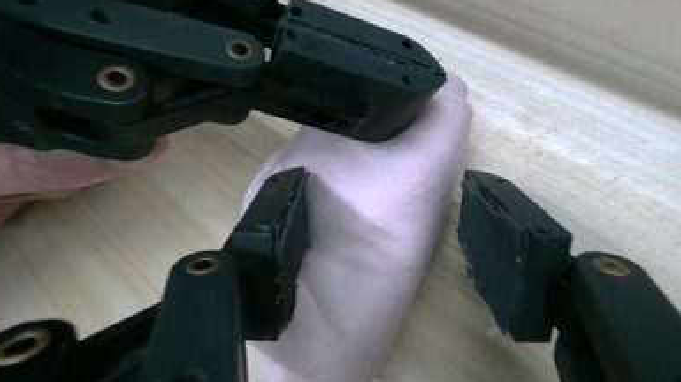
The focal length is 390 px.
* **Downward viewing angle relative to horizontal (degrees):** 68
